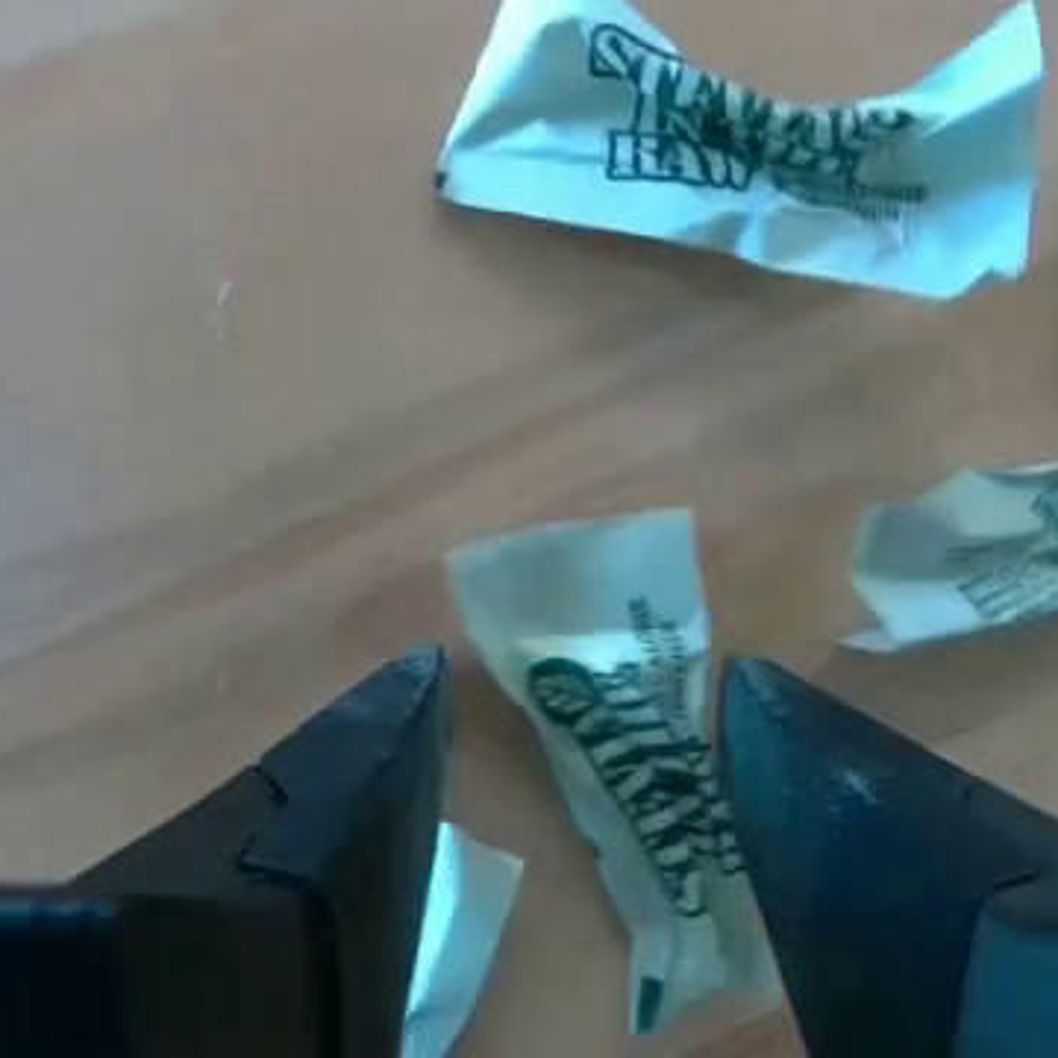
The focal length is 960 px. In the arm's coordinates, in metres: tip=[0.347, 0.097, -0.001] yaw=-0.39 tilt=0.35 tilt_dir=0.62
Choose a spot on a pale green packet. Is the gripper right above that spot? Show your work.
Pale green packet: pixel (580, 603)
Where the gripper would land: (595, 704)
Offset right in the picture ≈ -0.003 m
Offset up in the picture ≈ 0.012 m
Picture right, in the arm's axes = (cos(yaw), sin(yaw)) = (cos(-0.39), sin(-0.39)) = (0.925, -0.380)
Picture up, in the arm's axes = (-sin(yaw), cos(yaw)) = (0.380, 0.925)
Move = offset right * picture right + offset up * picture up = -0.003 * (0.925, -0.380) + 0.012 * (0.380, 0.925) = (0.002, 0.012) m
New position = tip + move = (0.347, 0.097) + (0.002, 0.012) = (0.349, 0.109) m
Length of the move = sqrt(0.002^2 + 0.012^2) = 0.012 m
Lined up (within 0.02 m)? 0.012 < 0.02, so yes
